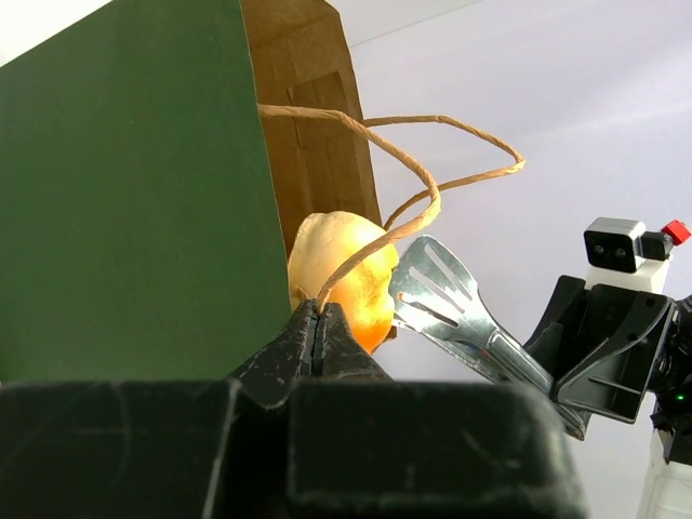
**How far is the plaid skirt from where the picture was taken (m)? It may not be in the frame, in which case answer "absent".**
absent

**Give a pixel on the slotted tong blade, and its distance along the optical axis in m. It may not be in the frame, in which case answer "absent".**
[438, 294], 0.247 metres

